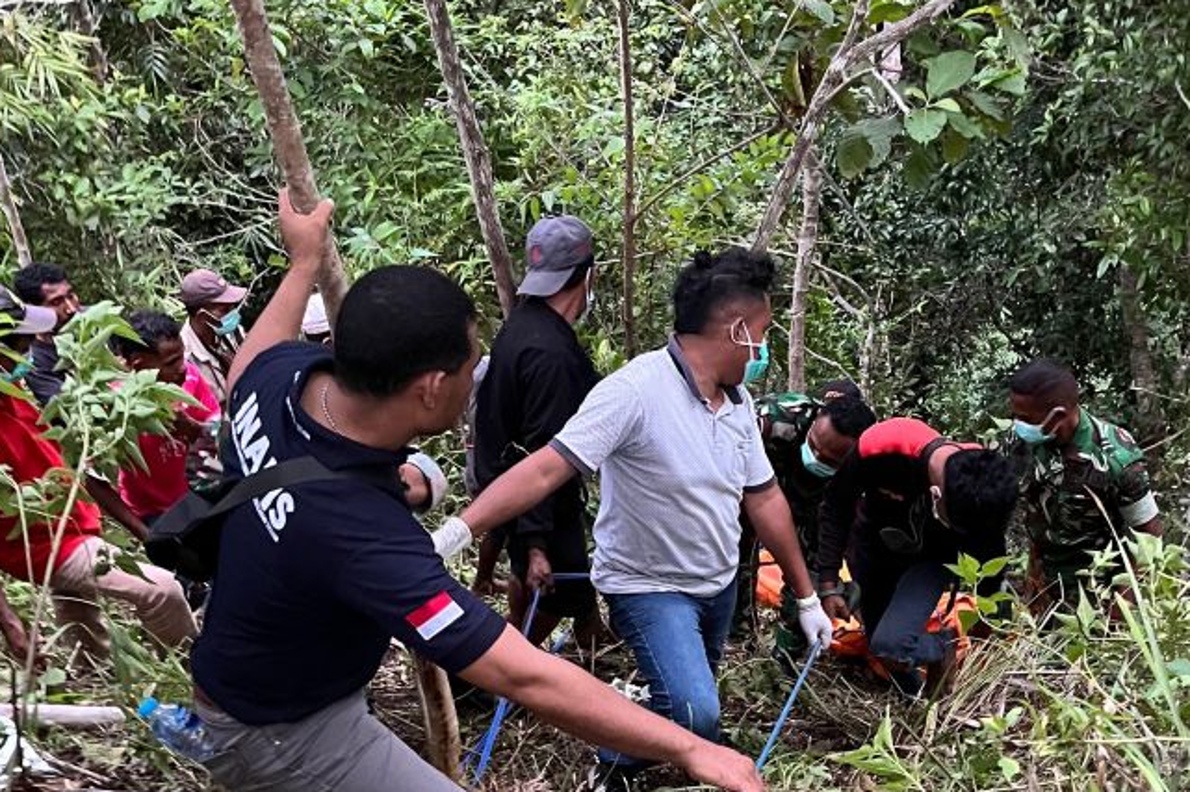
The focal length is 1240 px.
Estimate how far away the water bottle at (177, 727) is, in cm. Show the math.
Opposite edges: (139, 703), (209, 750)
True size: about 24.2 cm
Apparent size = sqrt((209 - 139)^2 + (750 - 703)^2) = 84 px
Distance from the camera = focal length * true size / apparent size = 1240 * 24.2 / 84 = 357.2 cm
